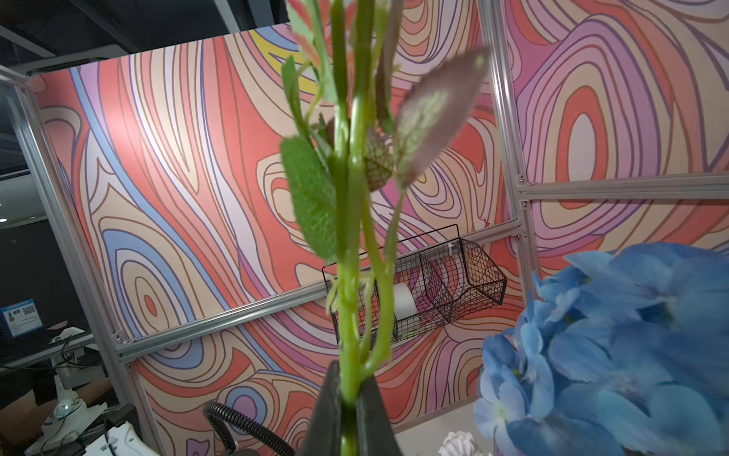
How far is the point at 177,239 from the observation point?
0.568m

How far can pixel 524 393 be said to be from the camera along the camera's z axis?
0.133 meters

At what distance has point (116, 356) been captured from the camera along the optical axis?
1.794 feet

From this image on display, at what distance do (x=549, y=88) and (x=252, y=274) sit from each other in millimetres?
763

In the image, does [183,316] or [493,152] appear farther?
[493,152]

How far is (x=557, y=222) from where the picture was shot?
1.977ft

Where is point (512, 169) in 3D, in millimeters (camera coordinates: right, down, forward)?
(412, -140, 655)

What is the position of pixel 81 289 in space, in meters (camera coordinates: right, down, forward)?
(-0.563, 0.121, 0.528)

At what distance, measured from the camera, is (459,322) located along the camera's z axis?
0.700 meters

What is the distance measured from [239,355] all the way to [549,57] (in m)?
0.924

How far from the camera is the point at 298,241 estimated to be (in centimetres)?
60.9

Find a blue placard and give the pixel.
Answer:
[20,317]

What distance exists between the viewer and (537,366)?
0.133m

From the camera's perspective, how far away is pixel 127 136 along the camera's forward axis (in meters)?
0.534

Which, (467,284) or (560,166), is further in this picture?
(467,284)

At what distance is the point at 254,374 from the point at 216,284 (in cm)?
22.7

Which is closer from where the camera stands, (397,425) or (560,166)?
(560,166)

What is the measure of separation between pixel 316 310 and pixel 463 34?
28.70 inches
